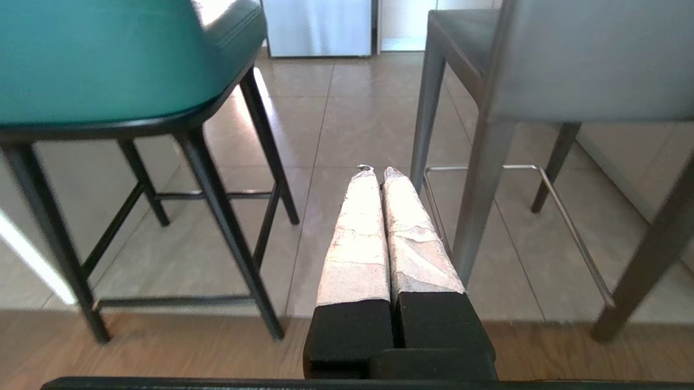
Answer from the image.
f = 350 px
- nearer of pixel [158, 84] and pixel [229, 368]: pixel [158, 84]
- pixel [80, 174] range from camera: 85.9cm
- extra depth of pixel [412, 83] over pixel [182, 207]: 70.1cm
